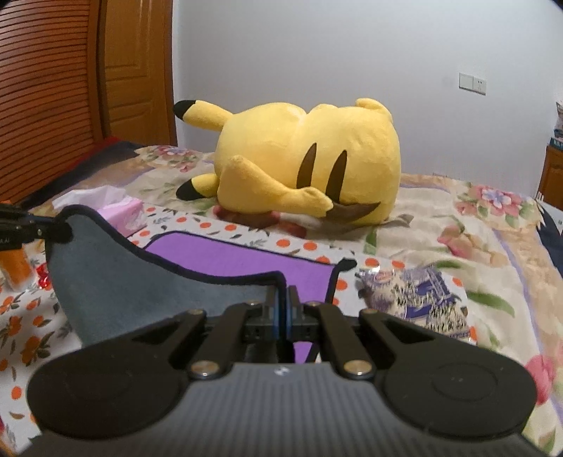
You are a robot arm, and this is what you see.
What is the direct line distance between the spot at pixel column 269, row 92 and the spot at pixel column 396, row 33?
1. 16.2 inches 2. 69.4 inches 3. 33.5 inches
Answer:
3
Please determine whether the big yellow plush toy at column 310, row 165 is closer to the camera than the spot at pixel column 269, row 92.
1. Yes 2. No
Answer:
1
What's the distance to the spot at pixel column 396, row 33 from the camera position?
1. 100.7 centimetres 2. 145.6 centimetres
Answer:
1
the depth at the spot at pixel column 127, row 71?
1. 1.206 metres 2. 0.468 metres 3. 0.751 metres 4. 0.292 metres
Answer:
1
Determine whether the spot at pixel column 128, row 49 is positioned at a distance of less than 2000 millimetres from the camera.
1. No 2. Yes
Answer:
2
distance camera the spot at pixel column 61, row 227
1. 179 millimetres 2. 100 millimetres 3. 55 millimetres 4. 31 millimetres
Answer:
1
